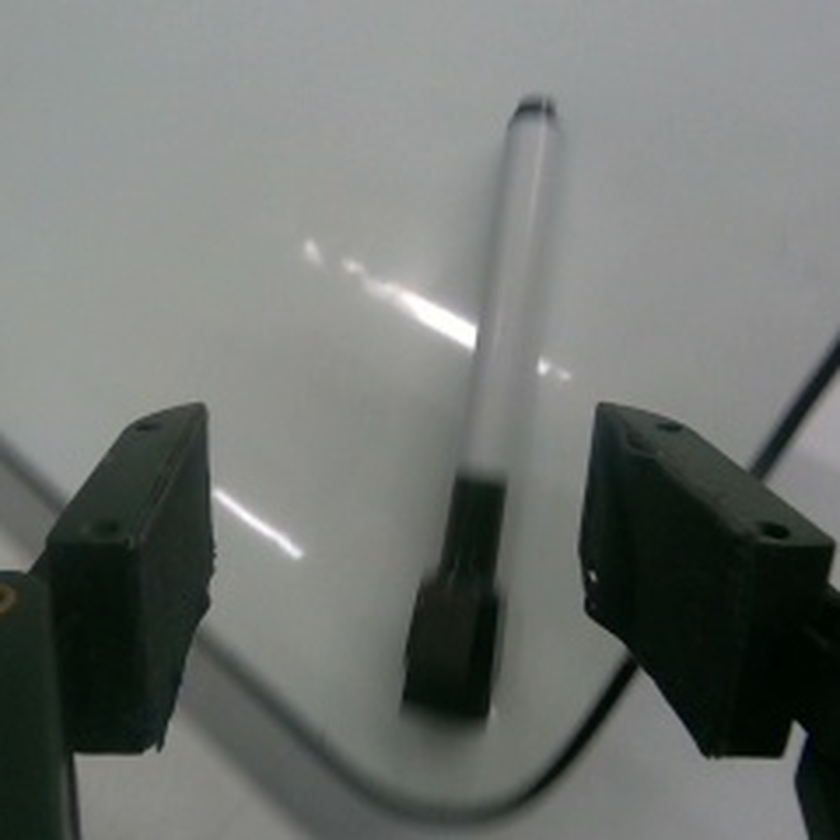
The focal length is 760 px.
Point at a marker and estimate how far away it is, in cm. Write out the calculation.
Pixel: (502, 369)
Edge pixels: (442, 714), (545, 99)
Apparent size = √((545 - 442)² + (714 - 99)²) = 624 px
Physical size ≈ 12.5 cm
Distance = focal length × physical size / apparent size = 760 × 12.5 / 624 = 15.2 cm
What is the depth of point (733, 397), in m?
0.136
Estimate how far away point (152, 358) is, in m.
0.187
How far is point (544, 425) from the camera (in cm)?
14.8
